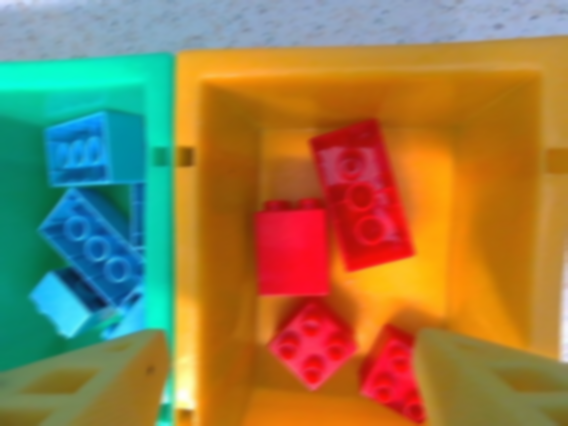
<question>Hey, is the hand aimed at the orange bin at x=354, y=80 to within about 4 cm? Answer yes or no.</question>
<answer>no</answer>
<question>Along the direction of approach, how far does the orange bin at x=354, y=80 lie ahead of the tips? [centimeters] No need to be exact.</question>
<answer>The along-axis distance from the fingertips to the orange bin at x=354, y=80 works out to 5 cm.</answer>
